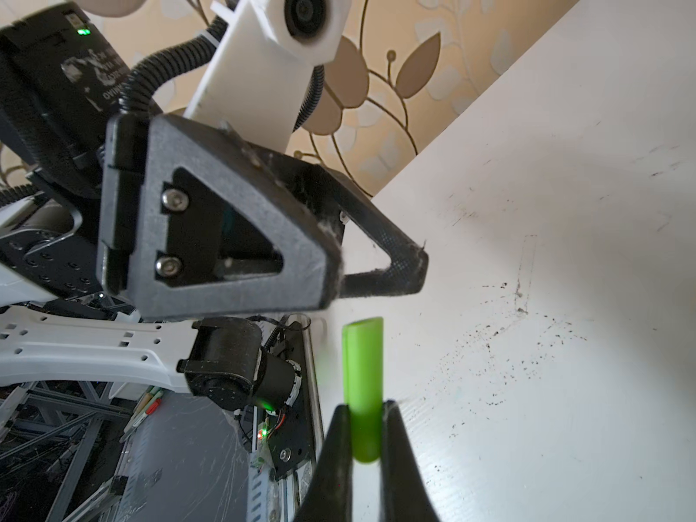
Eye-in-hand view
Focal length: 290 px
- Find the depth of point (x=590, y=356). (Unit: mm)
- Approximately 222mm
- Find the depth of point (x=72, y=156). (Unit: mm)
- Approximately 154mm
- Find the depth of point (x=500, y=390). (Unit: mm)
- Approximately 255mm
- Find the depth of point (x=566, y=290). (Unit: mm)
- Approximately 257mm
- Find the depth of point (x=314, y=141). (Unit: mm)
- Approximately 556mm
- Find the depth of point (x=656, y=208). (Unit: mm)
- Approximately 239mm
